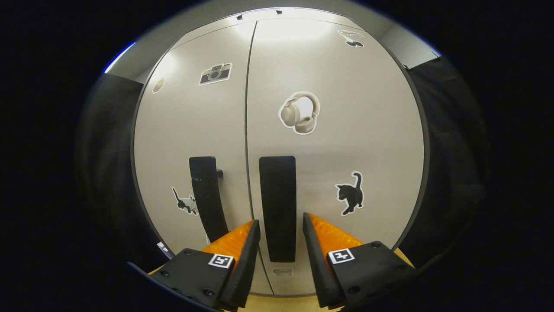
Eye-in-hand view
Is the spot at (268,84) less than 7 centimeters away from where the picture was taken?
no

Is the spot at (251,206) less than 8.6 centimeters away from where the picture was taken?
no

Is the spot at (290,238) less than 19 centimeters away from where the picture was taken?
yes

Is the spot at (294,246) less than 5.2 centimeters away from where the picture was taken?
no

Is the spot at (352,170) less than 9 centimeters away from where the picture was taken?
no

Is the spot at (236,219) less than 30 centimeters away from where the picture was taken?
yes

